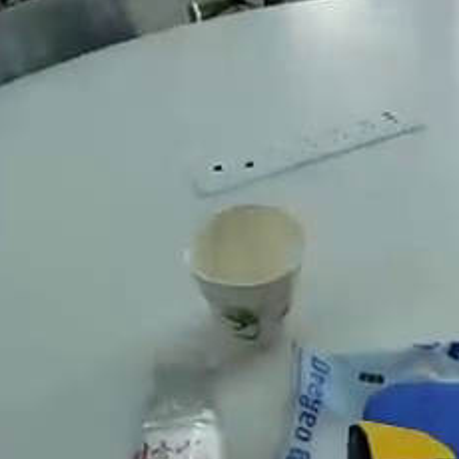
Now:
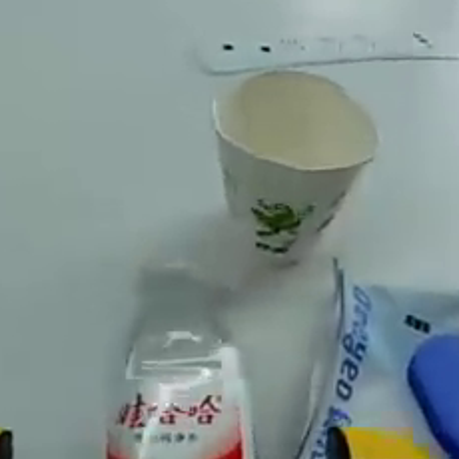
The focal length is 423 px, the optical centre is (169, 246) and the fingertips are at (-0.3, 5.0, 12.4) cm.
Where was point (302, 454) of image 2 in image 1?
out of view
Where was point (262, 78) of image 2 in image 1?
[225, 214]
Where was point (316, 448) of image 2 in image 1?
out of view
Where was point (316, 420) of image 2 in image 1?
[278, 457]
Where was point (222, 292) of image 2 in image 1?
[208, 371]
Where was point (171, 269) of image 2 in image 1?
[173, 358]
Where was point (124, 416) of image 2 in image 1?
[138, 457]
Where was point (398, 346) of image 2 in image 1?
[352, 397]
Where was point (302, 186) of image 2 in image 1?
[254, 296]
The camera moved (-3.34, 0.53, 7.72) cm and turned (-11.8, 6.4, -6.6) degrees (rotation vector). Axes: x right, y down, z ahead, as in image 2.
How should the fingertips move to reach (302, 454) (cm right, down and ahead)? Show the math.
Match in image 1: out of view, so can't triangulate
Depth ≈ 14.4 cm
Right of the camera ≈ 5.2 cm
Down from the camera ≈ 8.0 cm
From the fingertips = (right, down, depth) - fingertips = (5.2, 8.0, 14.4) - (-0.3, 5.0, 12.4) = (5.5, 3.0, 2.0) cm
Between the fingers? no
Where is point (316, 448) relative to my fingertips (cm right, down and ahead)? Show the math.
Match in image 1: out of view, so can't triangulate
Depth ≈ 14.6 cm
Right of the camera ≈ 5.8 cm
Down from the camera ≈ 7.9 cm
From the fingertips = (right, down, depth) - fingertips = (5.8, 7.9, 14.6) - (-0.3, 5.0, 12.4) = (6.1, 2.9, 2.2) cm
Between the fingers? no
